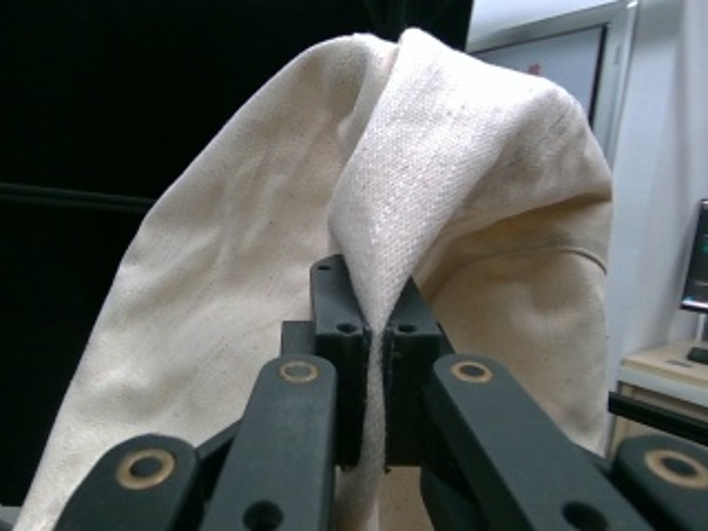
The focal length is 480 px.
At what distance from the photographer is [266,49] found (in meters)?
1.213

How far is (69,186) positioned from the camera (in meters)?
0.956

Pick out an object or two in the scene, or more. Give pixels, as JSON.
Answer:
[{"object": "hat", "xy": [465, 189]}]

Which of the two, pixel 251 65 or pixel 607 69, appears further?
pixel 607 69

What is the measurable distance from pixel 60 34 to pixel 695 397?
165.7 centimetres

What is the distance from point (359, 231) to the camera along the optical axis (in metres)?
0.097

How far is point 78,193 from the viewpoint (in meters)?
0.968

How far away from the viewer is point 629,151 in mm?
1390

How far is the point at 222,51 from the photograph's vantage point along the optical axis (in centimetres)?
113.4

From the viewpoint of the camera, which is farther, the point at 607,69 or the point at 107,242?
the point at 607,69

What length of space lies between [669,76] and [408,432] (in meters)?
1.587

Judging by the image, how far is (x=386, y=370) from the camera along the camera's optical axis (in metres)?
0.084

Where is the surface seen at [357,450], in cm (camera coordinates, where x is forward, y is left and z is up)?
(8.4, 0.0, -3.2)

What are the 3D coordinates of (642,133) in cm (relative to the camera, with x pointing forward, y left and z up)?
(137.1, -78.2, 35.9)

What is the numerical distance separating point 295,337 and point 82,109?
1073 mm

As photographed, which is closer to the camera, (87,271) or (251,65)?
(87,271)

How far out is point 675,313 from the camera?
5.249 ft

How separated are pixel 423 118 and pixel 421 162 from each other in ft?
0.049
